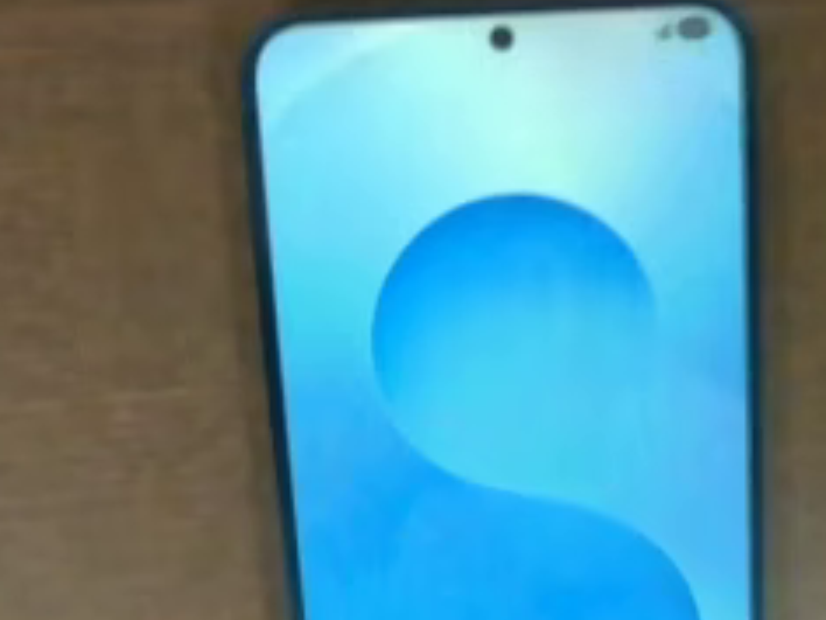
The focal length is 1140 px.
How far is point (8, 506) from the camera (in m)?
0.176
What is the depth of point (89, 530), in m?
0.179
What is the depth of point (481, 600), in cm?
18.0
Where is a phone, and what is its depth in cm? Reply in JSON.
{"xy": [502, 152], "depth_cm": 16.8}
